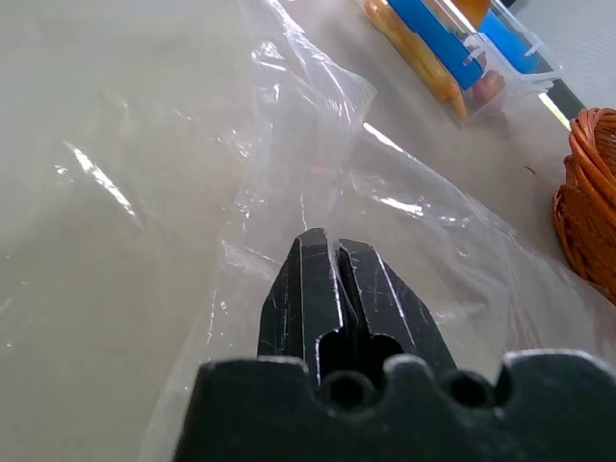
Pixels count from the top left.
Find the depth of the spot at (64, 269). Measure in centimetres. 12.6 centimetres
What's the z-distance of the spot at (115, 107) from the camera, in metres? 0.164 metres
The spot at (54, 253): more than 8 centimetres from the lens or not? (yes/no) yes
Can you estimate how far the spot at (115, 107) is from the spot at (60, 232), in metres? 0.065 metres
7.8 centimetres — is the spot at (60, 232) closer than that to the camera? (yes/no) no
